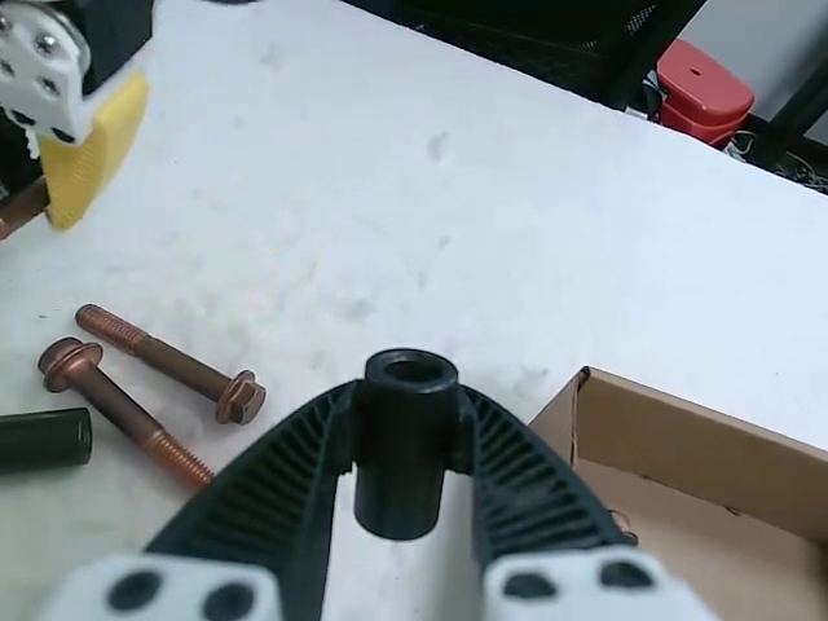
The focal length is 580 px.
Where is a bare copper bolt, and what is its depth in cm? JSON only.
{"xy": [239, 397], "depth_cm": 20.8}
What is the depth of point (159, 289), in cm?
24.4
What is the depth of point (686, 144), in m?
0.474
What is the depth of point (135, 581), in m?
0.072
